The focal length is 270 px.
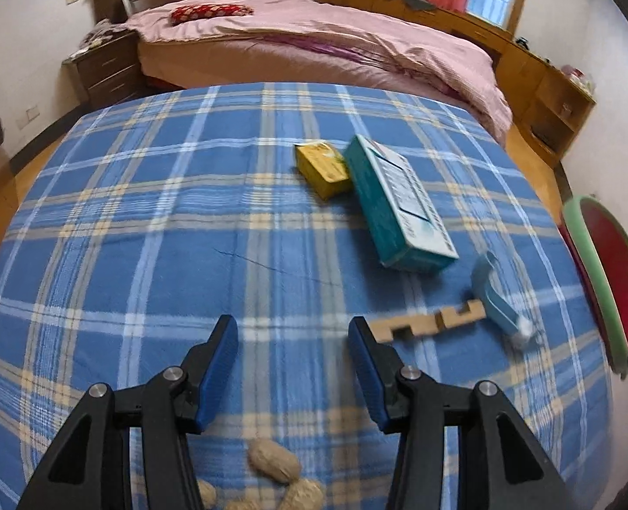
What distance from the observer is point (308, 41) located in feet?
2.323

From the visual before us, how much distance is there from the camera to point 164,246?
14.2 cm

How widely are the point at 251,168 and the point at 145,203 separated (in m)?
0.080

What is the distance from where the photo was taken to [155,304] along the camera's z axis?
123mm

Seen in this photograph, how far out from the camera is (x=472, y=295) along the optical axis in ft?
0.484

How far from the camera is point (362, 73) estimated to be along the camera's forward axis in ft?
2.206

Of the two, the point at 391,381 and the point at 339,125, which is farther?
the point at 339,125

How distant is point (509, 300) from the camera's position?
0.483 ft

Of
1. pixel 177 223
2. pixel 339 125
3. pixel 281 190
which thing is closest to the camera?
pixel 177 223

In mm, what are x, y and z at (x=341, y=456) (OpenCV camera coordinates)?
(14, 90, 96)

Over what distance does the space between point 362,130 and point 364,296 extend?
16.7 cm

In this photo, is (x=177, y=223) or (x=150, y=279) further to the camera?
(x=177, y=223)

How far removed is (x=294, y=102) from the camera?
0.249 metres

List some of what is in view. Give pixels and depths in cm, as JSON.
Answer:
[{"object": "yellow box", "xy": [322, 169], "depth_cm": 16.7}, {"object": "teal box", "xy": [401, 208], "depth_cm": 13.1}, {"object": "nightstand", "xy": [107, 68], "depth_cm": 90.3}, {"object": "blue plaid table", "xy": [168, 234], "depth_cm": 14.6}]

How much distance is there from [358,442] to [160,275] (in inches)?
5.25

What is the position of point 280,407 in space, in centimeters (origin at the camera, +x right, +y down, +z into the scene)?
(-1.4, 6.8, 10.6)

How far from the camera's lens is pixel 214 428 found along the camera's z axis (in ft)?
0.314

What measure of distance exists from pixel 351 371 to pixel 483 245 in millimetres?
134
